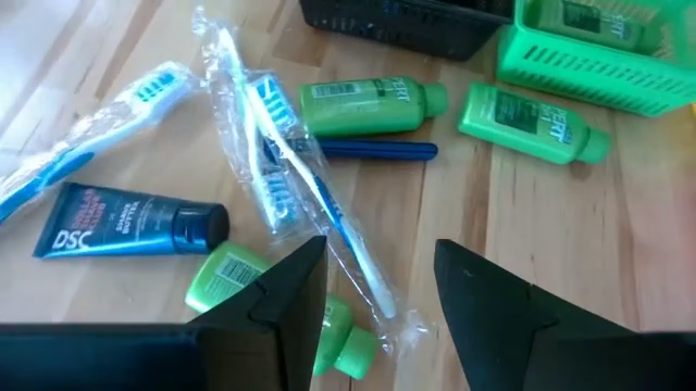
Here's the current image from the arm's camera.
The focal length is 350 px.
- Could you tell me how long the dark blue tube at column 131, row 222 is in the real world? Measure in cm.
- 10 cm
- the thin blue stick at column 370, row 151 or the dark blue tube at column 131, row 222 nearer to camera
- The dark blue tube
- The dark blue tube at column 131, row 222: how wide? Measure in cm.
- 4 cm
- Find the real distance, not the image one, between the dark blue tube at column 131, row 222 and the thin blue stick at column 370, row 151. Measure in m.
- 0.14 m
